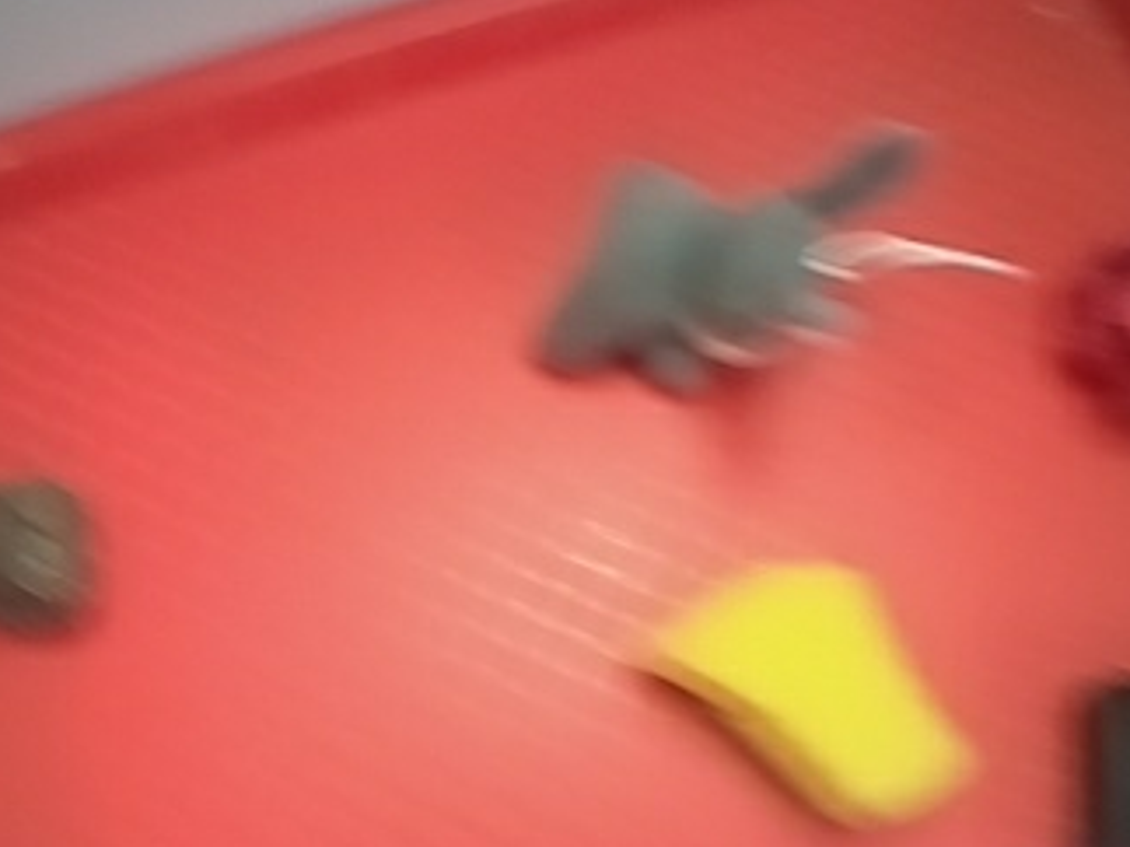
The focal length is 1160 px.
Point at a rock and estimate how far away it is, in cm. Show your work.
Location: (22, 558)
Edges: (20, 480), (31, 633)
Apparent span = √((31 − 20)² + (633 − 480)²) = 153 px
Physical span ≈ 3.7 cm
Distance = focal length × physical span ÷ apparent span = 1160 × 3.7 ÷ 153 = 28.1 cm
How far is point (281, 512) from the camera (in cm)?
28.7
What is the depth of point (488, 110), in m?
0.312
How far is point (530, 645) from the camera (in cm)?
28.2
